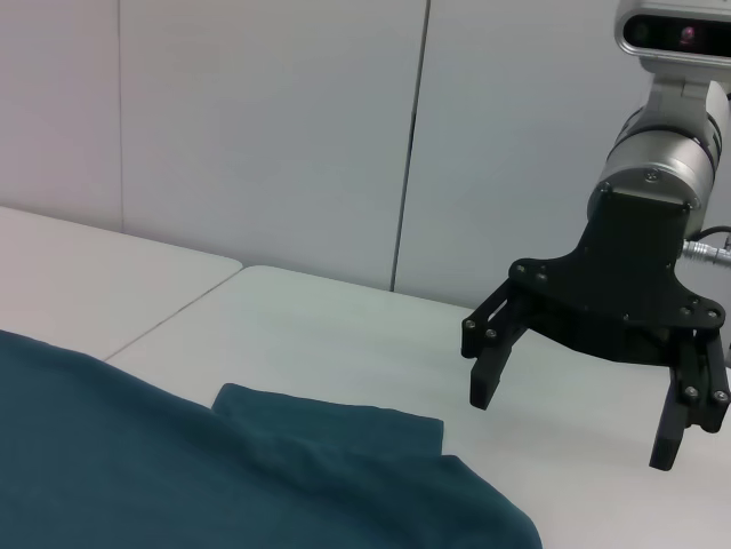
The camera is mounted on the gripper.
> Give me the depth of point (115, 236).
0.957 m.
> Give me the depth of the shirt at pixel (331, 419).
0.575 m.
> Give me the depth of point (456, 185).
0.832 m.
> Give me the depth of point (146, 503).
0.455 m.
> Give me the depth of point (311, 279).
0.891 m.
